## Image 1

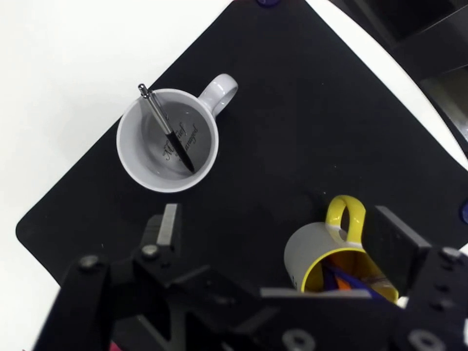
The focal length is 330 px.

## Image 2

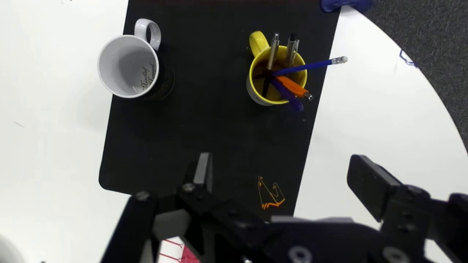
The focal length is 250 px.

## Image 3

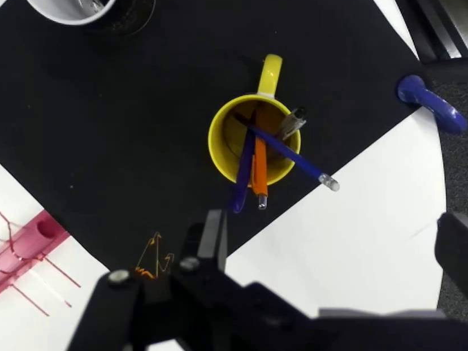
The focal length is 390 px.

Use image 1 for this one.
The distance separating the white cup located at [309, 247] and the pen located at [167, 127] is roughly 7 inches.
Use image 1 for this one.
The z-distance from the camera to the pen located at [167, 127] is 12 inches.
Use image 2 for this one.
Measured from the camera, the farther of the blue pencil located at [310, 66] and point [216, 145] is point [216, 145].
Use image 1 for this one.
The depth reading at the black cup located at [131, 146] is 12 inches.
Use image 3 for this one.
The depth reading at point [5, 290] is 20 inches.
